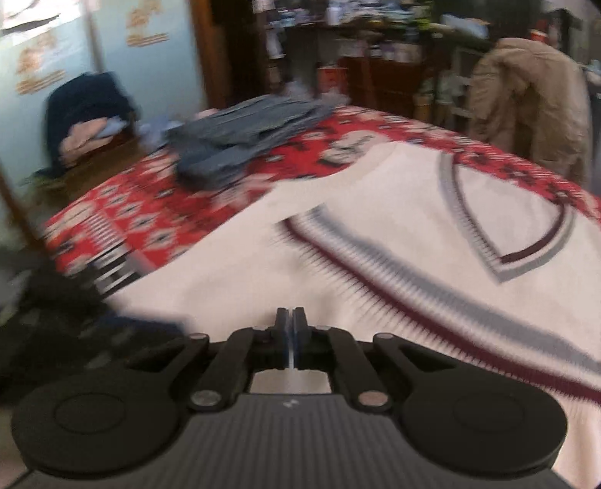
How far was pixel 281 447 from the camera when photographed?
42 millimetres

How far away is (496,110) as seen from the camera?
775 mm

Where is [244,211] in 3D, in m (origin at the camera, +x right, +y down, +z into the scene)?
(-0.050, -0.030, 0.251)

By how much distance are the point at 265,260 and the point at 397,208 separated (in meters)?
0.13

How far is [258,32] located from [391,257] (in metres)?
2.10

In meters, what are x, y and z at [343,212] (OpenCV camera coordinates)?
(0.036, -0.028, 0.242)

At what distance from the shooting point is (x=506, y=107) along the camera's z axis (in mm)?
745

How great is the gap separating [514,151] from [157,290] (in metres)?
1.22

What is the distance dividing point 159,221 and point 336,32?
1901mm

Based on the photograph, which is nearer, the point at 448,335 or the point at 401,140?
the point at 448,335

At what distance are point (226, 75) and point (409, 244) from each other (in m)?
2.59

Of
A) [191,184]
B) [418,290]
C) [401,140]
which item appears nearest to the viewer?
[418,290]

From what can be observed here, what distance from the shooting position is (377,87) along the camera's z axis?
1.52 m

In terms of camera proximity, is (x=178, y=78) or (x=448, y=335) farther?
(x=178, y=78)

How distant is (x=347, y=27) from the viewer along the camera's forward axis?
1.40 meters

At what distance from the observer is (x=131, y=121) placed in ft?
3.40

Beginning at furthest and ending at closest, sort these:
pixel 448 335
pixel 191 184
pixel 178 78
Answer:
pixel 178 78
pixel 191 184
pixel 448 335

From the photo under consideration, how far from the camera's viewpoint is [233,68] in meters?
2.06

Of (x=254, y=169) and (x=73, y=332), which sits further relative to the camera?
(x=254, y=169)

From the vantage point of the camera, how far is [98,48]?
0.90m

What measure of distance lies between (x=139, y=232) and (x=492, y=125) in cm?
114.2

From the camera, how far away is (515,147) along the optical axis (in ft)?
2.71

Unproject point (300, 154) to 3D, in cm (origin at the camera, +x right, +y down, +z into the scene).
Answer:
(0.0, -11.7, 35.6)
